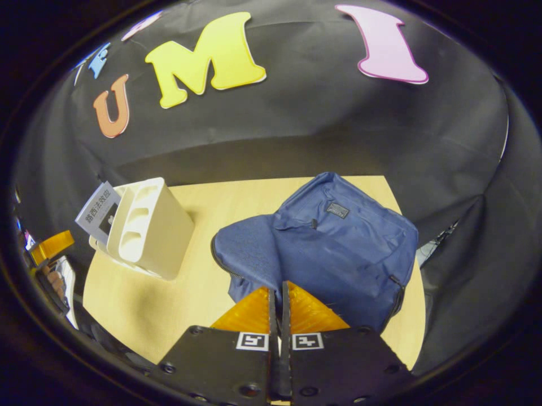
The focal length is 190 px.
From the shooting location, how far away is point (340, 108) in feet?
1.100

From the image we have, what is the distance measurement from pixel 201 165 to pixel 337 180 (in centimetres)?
42.3

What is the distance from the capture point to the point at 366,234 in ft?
1.051

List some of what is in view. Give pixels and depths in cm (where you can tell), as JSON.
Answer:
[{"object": "bookshelf", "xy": [149, 225], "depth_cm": 31.1}, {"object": "book", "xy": [99, 211]}, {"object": "navy schoolbag", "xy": [336, 248], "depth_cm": 31.1}, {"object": "wooden counter", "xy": [213, 197], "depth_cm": 57.2}]

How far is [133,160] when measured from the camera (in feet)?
1.826

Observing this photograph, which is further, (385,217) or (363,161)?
(363,161)

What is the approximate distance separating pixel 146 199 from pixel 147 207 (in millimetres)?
34

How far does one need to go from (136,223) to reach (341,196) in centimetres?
47.5

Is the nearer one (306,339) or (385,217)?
(306,339)

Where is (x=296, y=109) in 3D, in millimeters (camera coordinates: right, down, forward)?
(54, -240, 369)

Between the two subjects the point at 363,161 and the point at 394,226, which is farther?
the point at 363,161

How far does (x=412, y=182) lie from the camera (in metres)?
0.407

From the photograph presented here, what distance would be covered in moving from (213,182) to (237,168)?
12.6cm

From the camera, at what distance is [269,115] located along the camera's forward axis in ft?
1.299

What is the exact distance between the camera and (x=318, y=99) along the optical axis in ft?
1.099

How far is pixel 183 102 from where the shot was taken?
412mm

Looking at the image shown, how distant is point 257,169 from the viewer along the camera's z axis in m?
0.544

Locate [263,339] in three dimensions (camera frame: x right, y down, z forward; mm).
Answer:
(-4, 68, 61)
